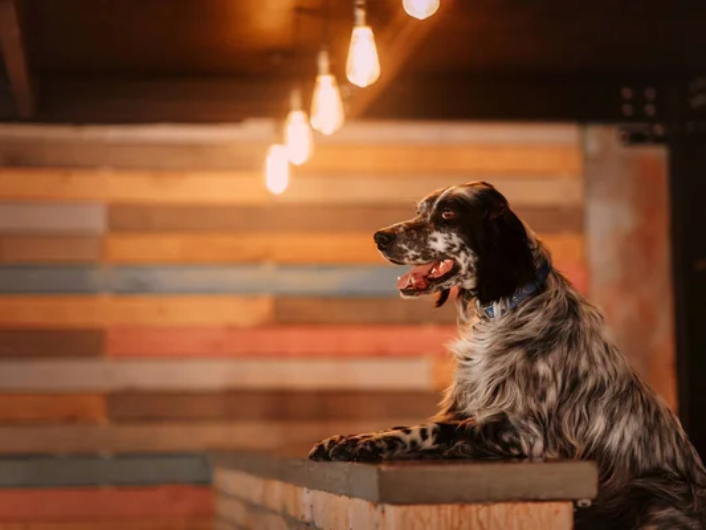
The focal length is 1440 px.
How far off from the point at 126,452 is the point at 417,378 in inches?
59.4

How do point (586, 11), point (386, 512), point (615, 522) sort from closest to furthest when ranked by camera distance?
point (386, 512)
point (615, 522)
point (586, 11)

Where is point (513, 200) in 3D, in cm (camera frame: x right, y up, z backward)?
(83, 33, -745)

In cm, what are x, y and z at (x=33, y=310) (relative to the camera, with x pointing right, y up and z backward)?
(-160, -23, -723)

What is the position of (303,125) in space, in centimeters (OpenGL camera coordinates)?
(-19, 55, -569)

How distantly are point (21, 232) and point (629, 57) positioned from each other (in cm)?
312

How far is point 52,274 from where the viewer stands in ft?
23.8

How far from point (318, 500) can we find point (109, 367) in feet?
12.3

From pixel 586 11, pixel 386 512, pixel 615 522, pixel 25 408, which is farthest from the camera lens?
pixel 25 408

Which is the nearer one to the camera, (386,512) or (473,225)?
(386,512)

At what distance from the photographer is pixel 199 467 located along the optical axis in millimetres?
7200

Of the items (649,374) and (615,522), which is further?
(649,374)

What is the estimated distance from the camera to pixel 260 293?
288 inches

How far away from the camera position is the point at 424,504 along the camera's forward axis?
2761 millimetres

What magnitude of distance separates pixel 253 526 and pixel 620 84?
316 centimetres

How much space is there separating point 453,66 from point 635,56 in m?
0.87

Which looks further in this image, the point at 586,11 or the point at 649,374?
the point at 649,374

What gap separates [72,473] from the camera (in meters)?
7.16

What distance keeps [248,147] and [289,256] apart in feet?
1.94

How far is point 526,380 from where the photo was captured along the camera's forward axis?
11.0ft

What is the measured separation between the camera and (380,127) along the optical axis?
7433 millimetres

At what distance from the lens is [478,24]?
6200 mm

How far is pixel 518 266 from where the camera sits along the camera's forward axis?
347cm
